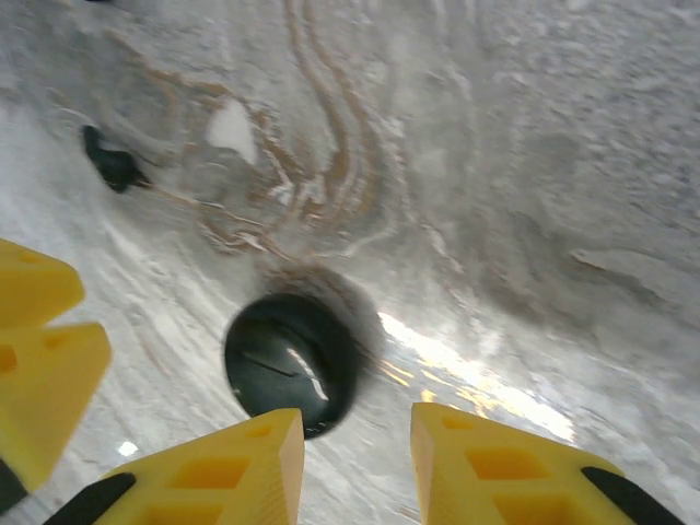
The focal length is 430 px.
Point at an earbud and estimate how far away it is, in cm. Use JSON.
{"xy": [113, 165], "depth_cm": 15.9}
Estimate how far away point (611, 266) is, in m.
0.101
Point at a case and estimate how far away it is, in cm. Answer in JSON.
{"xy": [290, 361], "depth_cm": 12.8}
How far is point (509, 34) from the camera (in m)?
0.098
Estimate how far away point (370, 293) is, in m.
0.133
